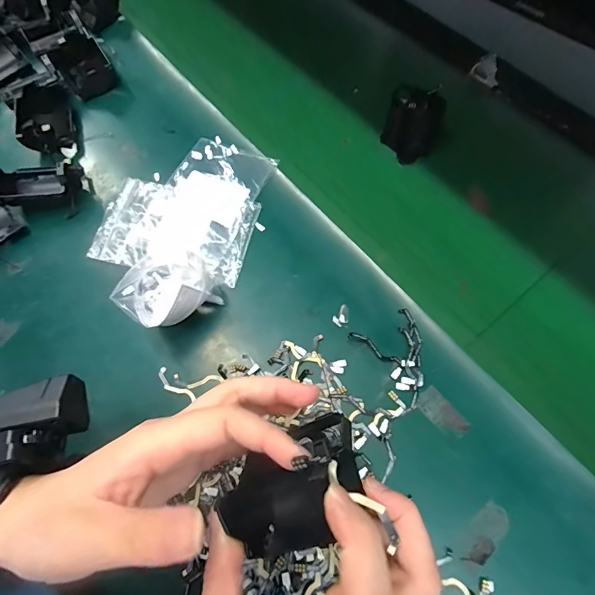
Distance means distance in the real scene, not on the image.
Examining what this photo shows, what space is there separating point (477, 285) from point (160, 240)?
1.042 feet

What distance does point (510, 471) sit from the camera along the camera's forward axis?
29.3 centimetres

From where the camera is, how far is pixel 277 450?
178 millimetres

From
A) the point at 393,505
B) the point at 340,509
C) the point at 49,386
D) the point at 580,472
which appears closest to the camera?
the point at 340,509

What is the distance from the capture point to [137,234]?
385 mm

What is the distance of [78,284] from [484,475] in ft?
1.272

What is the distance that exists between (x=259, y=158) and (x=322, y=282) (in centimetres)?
15.9

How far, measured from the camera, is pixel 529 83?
0.463 metres

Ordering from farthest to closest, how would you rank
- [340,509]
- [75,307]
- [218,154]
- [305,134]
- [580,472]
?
[305,134] → [218,154] → [75,307] → [580,472] → [340,509]

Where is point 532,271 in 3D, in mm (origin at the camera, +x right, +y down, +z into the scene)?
(230, -26, 377)

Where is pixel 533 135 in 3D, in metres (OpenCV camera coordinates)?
(0.295, -0.202, 0.480)

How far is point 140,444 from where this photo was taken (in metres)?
0.179

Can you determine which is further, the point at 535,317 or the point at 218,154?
the point at 218,154

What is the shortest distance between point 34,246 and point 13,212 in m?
0.041

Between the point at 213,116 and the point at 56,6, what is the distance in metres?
0.293

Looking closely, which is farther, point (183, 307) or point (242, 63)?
point (242, 63)

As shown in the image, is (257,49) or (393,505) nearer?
(393,505)

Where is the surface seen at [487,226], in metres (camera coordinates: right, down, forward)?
(0.204, -0.076, 0.412)

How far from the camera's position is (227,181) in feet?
1.326

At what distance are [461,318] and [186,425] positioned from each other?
27.5cm

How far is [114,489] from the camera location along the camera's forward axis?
170 millimetres

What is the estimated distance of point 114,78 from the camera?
461mm

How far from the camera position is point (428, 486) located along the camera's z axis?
291mm
